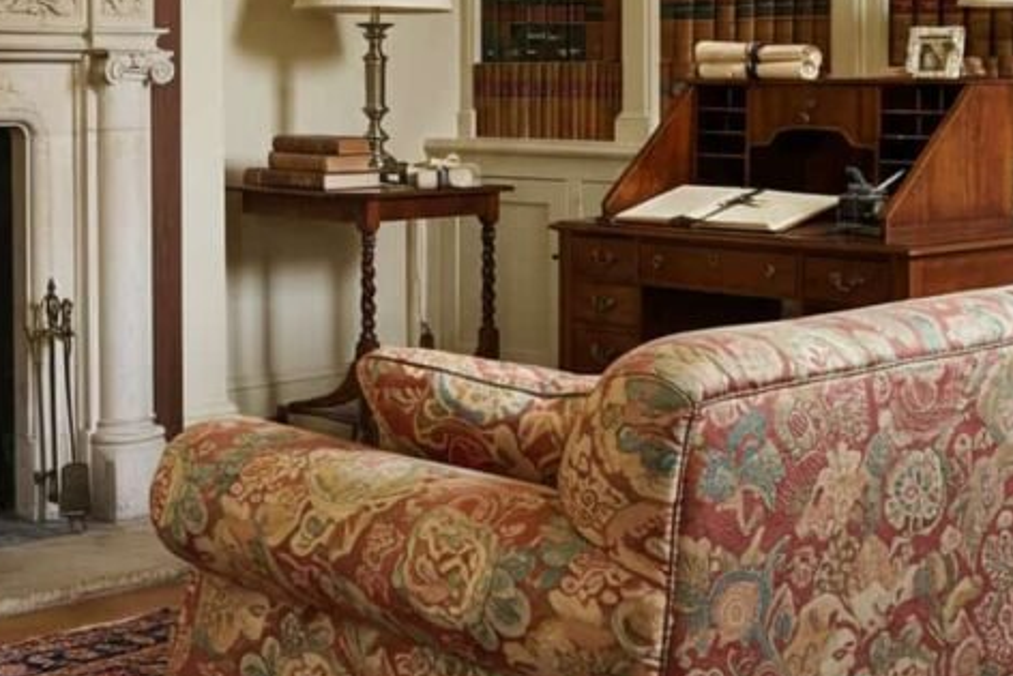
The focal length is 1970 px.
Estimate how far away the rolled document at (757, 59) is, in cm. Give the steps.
Opposite edges: (693, 61), (823, 61)
Physical size ~ 31.4 cm
Size in the image = 823 - 693 = 130 px
Distance from the camera = focal length * physical size / size in the image = 1970 * 31.4 / 130 = 475.8 cm
